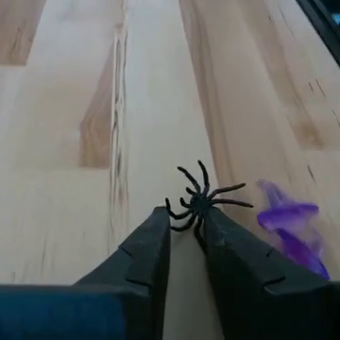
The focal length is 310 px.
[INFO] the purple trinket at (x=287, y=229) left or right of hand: Right.
